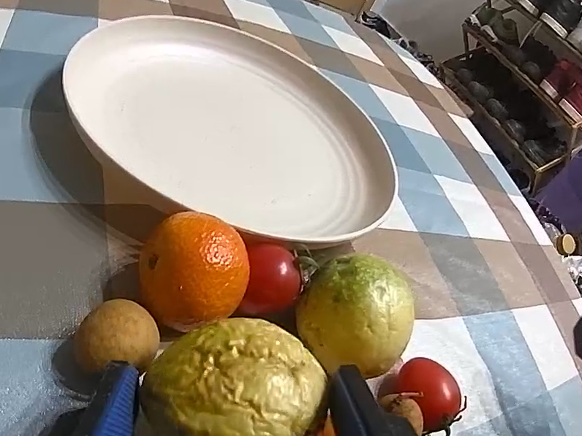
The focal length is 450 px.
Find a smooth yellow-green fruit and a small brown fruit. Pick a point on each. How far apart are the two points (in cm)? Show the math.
Smooth yellow-green fruit: pixel (355, 312), depth ≈ 15.4 cm
Small brown fruit: pixel (118, 338), depth ≈ 13.0 cm
Difference in the image plane ≈ 7.8 cm
Depth difference = 15.4 − 13.0 = 2.4 cm
Distance = √(difference in the image plane² + depth difference²) = √(7.8² + 2.4²) = 8.2 cm
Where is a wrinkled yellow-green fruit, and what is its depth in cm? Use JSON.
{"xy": [237, 396], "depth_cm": 10.2}
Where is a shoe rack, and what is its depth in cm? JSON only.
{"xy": [559, 39], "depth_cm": 112.0}
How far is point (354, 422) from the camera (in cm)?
9.2
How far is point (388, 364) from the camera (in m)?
0.160
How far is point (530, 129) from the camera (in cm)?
136.2
